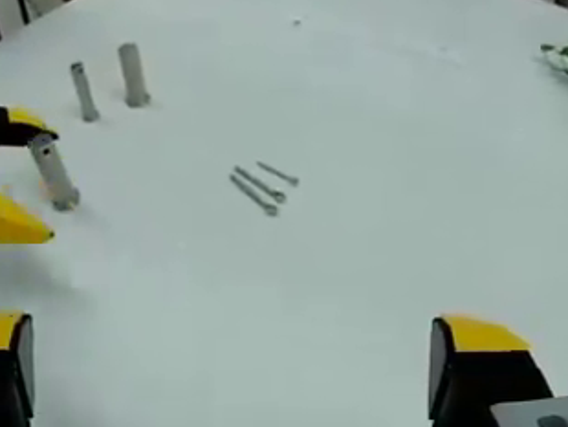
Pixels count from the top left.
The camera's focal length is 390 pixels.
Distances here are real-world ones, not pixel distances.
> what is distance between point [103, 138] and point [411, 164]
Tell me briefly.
Close to 283mm.
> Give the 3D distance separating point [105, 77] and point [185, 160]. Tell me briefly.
Approximately 192mm.
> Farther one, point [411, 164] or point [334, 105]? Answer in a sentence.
It's point [334, 105].
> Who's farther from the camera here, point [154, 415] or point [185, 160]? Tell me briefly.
point [185, 160]
